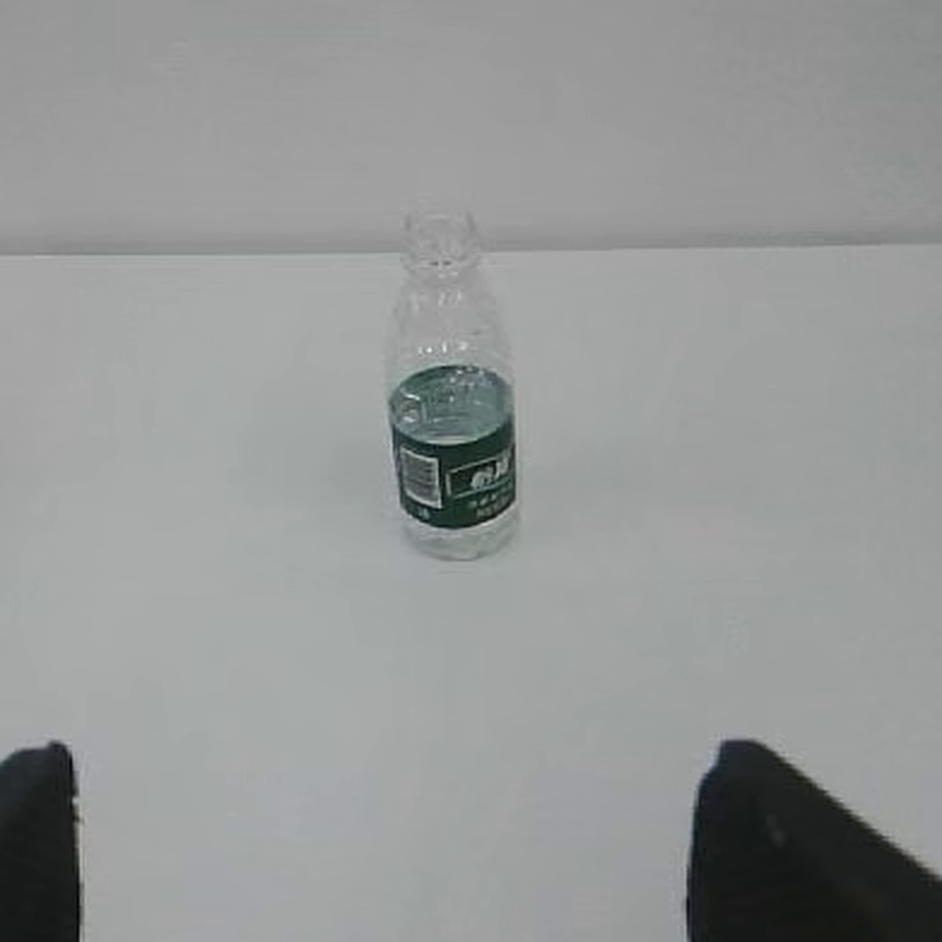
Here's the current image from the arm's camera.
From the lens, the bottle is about 522 millimetres away.
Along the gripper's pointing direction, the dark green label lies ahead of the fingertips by 415 millimetres.
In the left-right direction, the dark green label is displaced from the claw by 45 millimetres right.
